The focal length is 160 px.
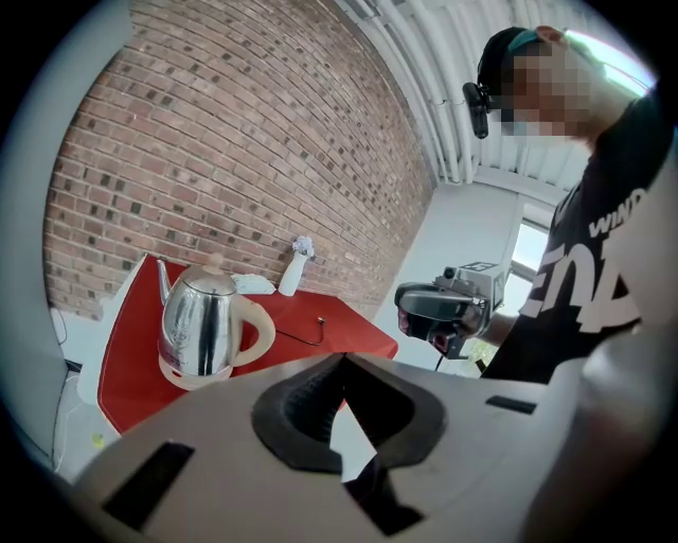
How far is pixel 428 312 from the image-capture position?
172 mm

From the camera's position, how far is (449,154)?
1.264 meters

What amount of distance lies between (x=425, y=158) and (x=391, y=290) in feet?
5.386

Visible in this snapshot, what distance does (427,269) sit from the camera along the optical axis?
1.814 m

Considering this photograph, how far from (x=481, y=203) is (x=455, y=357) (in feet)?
7.515

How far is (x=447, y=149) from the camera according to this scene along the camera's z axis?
1.220 meters

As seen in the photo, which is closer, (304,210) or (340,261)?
(304,210)

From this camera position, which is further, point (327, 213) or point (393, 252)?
point (393, 252)

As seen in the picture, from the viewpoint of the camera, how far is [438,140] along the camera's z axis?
1217 millimetres

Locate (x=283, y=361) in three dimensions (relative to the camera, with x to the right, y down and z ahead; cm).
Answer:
(-15.7, 25.1, 39.7)

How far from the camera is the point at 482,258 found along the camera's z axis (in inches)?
57.25

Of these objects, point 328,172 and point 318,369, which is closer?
point 318,369

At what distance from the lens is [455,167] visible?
1.390 metres

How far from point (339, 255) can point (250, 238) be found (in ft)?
2.082

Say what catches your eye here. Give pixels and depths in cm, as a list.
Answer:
- kettle (203,321): 20.8 cm

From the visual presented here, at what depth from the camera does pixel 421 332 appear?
23.0cm

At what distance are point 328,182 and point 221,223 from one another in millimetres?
616

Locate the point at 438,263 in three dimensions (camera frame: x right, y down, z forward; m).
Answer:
(1.183, -0.089, 1.753)
